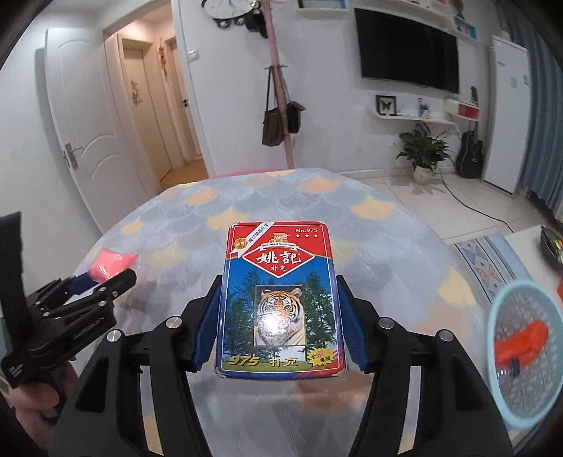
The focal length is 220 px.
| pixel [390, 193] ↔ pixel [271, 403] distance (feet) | 5.8 |
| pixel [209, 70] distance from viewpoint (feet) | 4.0 |
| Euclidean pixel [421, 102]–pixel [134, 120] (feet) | 8.9 |
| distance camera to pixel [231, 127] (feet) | 5.0 |
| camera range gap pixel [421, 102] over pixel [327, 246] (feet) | 4.1 |
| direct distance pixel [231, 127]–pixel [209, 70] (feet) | 1.7 |
